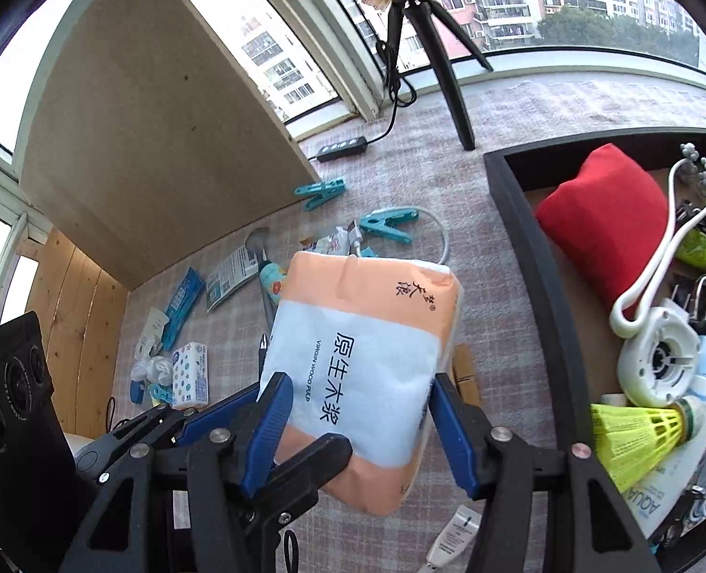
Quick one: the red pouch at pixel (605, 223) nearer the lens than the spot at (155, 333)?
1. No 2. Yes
2. Yes
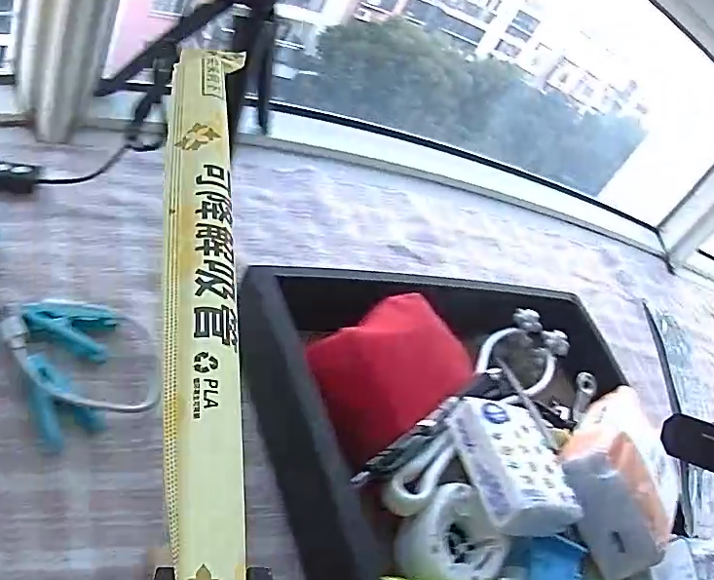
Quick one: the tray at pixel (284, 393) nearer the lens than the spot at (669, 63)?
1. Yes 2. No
1. Yes
